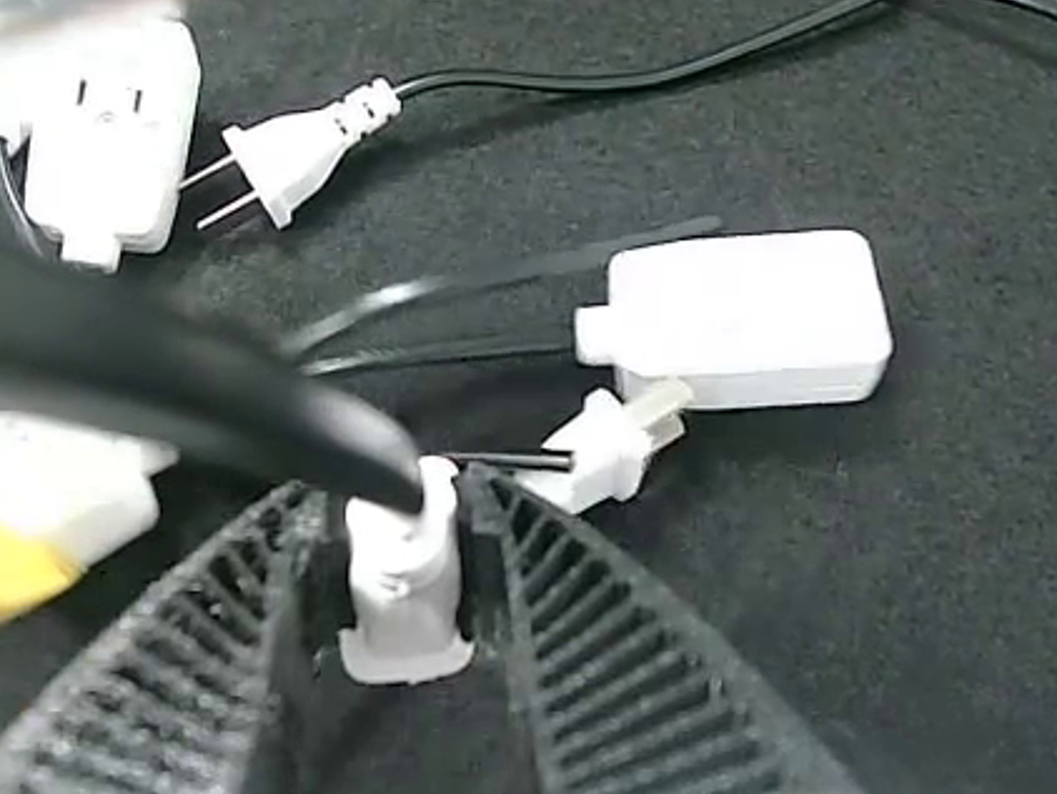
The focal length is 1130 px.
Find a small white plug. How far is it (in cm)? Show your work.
Location: (614, 439)
Opposite edges: (579, 415), (645, 469)
Span in the image = sqrt((645 - 579)^2 + (469 - 415)^2) = 85 px
Physical span: about 1.6 cm
Depth = focal length * physical span / span in the image = 1130 * 1.6 / 85 = 21.3 cm
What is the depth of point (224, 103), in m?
0.272
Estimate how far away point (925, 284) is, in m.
0.233
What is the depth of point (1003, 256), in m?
0.235
